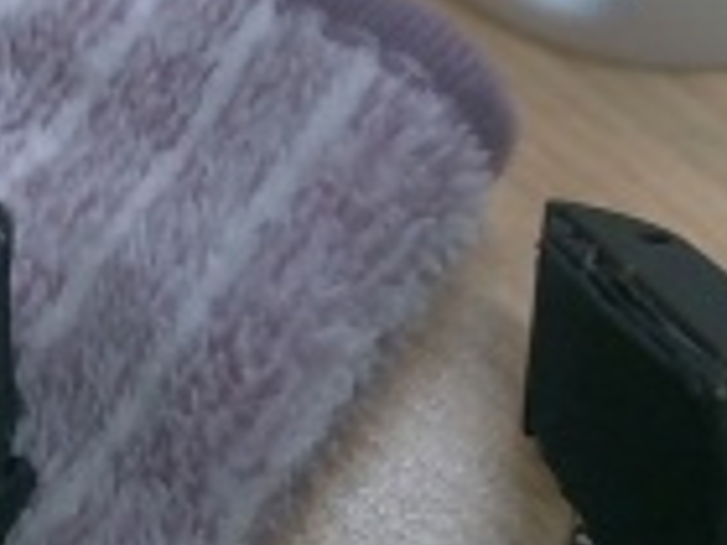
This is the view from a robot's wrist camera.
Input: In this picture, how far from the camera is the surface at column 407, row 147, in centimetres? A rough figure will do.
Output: 11 cm
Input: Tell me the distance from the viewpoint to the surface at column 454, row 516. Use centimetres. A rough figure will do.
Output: 11 cm
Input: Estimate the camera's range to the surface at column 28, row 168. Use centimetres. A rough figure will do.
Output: 11 cm
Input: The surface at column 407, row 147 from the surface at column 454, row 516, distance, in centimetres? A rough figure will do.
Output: 4 cm
